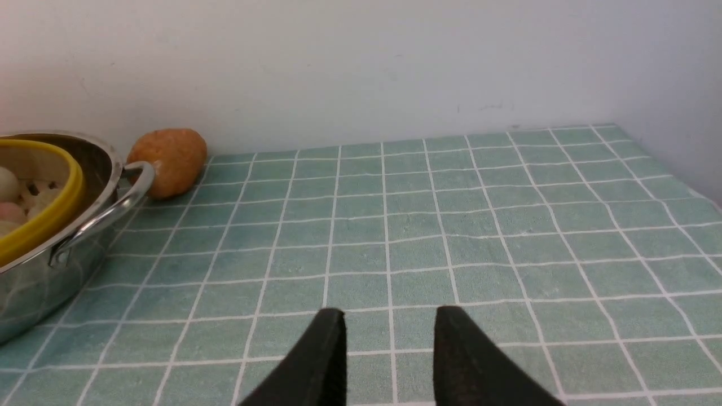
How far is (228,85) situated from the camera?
53.5cm

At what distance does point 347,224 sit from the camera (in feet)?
1.462

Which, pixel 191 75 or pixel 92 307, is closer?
pixel 92 307

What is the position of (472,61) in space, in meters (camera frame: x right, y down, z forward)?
(0.103, -0.154, 0.524)

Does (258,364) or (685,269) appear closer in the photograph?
(258,364)

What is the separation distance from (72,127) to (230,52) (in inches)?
7.99

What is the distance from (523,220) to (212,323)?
25.6cm

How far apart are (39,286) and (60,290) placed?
0.90 inches

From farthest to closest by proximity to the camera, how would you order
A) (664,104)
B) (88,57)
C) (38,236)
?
(664,104), (88,57), (38,236)

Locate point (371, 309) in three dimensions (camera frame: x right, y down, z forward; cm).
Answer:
(0.0, 6.7, 35.3)

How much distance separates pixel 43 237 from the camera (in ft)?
1.157

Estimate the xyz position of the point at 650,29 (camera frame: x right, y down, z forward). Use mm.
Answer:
(275, -181, 508)

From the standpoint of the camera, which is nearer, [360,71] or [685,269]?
[685,269]

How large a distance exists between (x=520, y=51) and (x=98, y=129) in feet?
1.500

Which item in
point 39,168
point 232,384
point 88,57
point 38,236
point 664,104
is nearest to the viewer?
point 232,384

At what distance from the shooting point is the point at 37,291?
34.0 cm

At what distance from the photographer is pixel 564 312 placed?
1.094 feet

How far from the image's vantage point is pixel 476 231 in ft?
1.372

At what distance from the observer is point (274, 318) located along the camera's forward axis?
0.354 metres

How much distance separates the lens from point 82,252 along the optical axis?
363mm

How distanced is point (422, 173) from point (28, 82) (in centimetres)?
41.7

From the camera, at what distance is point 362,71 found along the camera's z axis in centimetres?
52.8

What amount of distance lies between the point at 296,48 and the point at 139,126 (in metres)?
0.199
